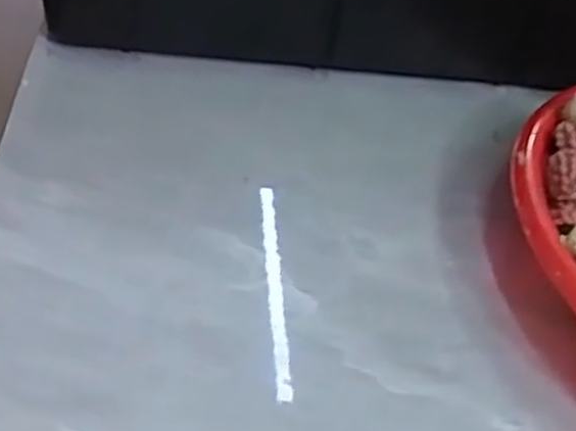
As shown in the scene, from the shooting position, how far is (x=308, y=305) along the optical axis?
27.5cm

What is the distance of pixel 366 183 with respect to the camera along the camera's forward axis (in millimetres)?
329

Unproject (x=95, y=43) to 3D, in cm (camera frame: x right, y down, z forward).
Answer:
(-9.3, -8.3, 38.6)

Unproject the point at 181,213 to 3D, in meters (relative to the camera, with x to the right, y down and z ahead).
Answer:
(-0.040, -0.001, 0.304)

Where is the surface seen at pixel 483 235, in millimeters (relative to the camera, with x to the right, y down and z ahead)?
(74, 8, 315)

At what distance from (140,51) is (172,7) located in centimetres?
3.0

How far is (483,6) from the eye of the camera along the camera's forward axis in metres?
0.368

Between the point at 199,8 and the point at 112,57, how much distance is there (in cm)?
5.1

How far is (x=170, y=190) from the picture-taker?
312 mm

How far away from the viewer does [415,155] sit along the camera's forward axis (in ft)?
1.156

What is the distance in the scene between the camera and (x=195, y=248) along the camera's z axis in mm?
291

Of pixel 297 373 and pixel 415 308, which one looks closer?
pixel 297 373

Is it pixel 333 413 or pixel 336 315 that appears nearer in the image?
pixel 333 413

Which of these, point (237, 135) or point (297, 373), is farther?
point (237, 135)

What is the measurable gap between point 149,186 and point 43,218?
43 millimetres

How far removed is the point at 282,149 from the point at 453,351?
0.114 meters

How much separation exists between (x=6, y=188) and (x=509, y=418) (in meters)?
0.194

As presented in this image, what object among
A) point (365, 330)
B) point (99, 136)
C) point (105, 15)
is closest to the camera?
point (365, 330)

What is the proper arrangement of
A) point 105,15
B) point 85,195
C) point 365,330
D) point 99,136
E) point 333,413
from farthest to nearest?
point 105,15, point 99,136, point 85,195, point 365,330, point 333,413

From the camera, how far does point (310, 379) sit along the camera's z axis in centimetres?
25.1

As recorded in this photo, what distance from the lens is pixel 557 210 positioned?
305 mm

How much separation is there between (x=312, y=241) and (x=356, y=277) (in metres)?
0.023

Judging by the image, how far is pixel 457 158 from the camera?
1.159 ft
